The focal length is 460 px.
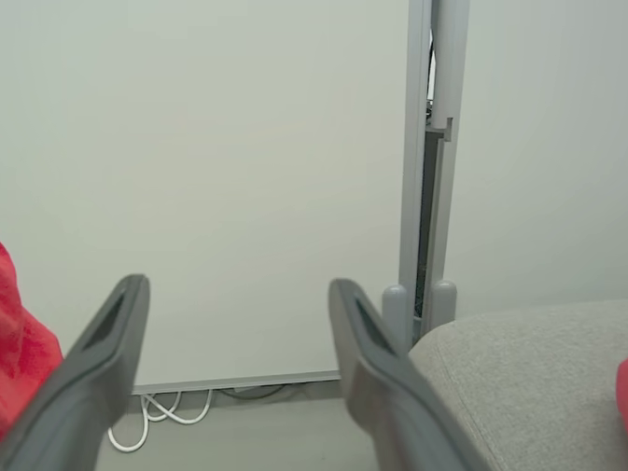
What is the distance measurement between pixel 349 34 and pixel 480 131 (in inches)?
9.32

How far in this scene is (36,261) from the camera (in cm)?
68.2

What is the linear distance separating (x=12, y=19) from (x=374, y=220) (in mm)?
588

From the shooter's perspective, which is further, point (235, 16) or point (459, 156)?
point (459, 156)

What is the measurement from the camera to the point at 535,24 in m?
0.672

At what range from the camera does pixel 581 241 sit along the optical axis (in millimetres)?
800

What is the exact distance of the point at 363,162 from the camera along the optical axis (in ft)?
2.318

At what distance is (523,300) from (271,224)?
452 mm

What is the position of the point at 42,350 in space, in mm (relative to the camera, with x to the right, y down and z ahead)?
(-134, 57, 206)

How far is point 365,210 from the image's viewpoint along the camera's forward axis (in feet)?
2.400

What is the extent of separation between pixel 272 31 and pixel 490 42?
297 millimetres

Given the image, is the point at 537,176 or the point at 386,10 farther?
the point at 537,176

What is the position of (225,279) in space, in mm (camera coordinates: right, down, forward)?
(-146, 72, 738)

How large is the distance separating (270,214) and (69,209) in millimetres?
312

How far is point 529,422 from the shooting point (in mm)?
338

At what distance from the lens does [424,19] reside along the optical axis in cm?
65.0

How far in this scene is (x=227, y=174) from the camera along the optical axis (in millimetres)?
682

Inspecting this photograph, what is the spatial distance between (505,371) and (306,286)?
408 mm

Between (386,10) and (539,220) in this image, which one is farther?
(539,220)

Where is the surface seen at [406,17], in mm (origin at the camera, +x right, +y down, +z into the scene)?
(119, -289, 647)

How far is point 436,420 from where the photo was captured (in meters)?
0.072
